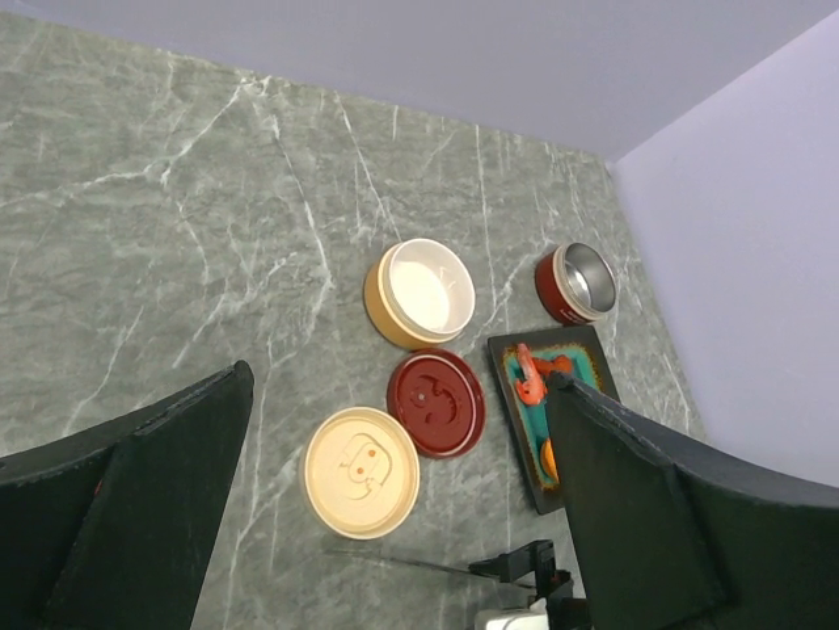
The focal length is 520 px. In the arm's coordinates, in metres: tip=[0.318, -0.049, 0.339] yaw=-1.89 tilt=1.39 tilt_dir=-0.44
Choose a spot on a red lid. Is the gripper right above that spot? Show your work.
Red lid: at (435, 394)
Where the gripper would land: (184, 501)
Error right in the image ≈ 0.231 m
Error up in the image ≈ 0.131 m
Image right, in the arm's axes = (cos(yaw), sin(yaw)) = (cos(-1.89), sin(-1.89)) = (-0.314, -0.949)
Image up, in the arm's axes = (-sin(yaw), cos(yaw)) = (0.949, -0.314)
Move = error right × image right + error up × image up = 0.231 × (-0.314, -0.949) + 0.131 × (0.949, -0.314) = (0.052, -0.260) m
Goal = tip + move = (0.318, -0.049) + (0.052, -0.260) = (0.370, -0.309) m
Length of the move = √(0.052² + (-0.260)²) = 0.265 m
Lined up (within 0.02 m)? 0.265 ≥ 0.02, so no
